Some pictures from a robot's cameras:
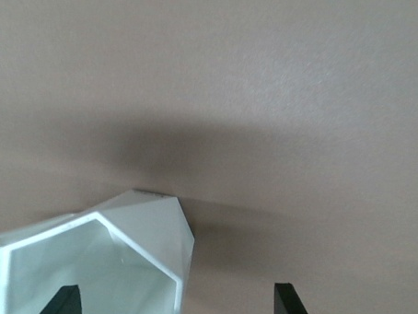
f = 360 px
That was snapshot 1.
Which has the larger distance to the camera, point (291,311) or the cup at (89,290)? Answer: the cup at (89,290)
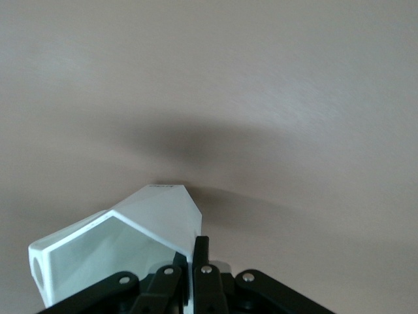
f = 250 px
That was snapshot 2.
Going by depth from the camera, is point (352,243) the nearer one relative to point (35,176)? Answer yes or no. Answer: yes
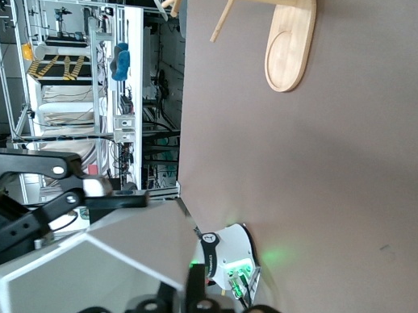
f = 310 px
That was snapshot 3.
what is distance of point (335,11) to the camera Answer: 566 mm
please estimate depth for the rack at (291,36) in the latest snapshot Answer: 660 mm
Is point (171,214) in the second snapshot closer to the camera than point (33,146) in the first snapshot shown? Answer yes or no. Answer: yes
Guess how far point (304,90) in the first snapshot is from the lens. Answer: 221 mm
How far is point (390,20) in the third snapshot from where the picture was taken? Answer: 471 mm
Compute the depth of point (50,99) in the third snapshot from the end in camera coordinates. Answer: 237 mm
